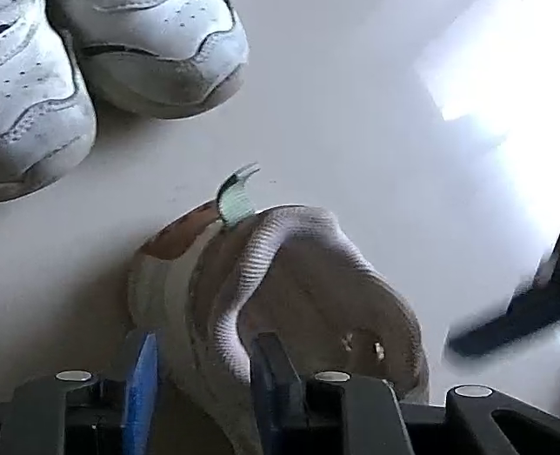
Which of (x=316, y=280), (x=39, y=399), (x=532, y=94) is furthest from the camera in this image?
(x=532, y=94)

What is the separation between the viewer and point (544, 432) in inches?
3.40

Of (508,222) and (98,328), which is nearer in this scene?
(98,328)

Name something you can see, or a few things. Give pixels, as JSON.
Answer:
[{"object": "white mesh shoe", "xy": [295, 291]}]

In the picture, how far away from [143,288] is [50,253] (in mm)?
42

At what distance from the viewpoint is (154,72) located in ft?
0.747

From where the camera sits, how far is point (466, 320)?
29.0 cm

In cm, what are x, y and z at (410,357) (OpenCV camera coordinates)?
(3.6, 3.5, 17.5)

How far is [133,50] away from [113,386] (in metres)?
0.152

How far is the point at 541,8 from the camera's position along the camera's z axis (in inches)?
15.51

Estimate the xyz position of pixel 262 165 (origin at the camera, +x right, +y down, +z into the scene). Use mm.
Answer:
(-7, -25, 269)

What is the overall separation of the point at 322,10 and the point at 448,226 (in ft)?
0.393

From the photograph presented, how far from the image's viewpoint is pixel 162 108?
236 mm

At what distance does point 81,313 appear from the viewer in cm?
22.2

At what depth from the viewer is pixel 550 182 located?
1.125ft

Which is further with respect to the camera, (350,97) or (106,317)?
(350,97)

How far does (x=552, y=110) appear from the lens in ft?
1.192
